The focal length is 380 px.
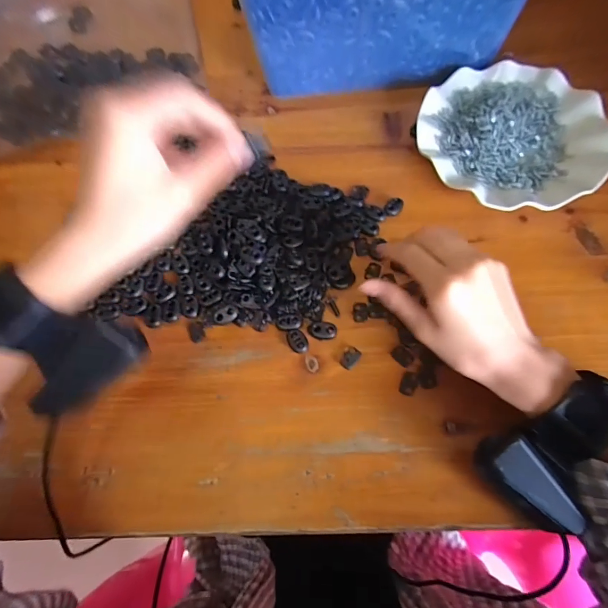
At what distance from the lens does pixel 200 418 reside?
299mm

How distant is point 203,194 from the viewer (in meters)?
0.237

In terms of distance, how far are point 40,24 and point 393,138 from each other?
18.19 inches

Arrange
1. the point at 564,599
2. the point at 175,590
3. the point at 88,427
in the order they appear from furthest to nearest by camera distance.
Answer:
the point at 175,590
the point at 564,599
the point at 88,427

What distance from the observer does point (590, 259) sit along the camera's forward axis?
333 millimetres

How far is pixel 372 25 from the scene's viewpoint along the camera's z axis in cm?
38.2

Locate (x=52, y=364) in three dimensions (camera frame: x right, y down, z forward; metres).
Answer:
(-0.147, 0.036, 0.230)

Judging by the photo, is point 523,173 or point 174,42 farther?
point 174,42

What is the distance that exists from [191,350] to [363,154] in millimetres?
273

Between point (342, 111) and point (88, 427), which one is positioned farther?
point (342, 111)

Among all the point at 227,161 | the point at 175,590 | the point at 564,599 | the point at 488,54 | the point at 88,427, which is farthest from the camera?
the point at 175,590

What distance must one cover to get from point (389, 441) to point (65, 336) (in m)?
0.224

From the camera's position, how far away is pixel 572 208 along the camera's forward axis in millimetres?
358

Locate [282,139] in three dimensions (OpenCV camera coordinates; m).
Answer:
(-0.022, -0.176, 0.427)

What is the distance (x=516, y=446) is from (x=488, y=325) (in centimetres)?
7.6

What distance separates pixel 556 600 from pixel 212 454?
1.181 feet

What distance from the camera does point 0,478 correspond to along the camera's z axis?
0.937 feet

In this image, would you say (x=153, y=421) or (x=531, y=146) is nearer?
(x=153, y=421)

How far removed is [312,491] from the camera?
0.268 meters

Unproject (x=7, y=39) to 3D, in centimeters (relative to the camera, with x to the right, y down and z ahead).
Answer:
(-36.8, -32.7, 52.0)

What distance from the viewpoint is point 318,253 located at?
1.132 ft

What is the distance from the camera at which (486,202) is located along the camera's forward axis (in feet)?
1.126

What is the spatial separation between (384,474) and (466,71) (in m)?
0.422
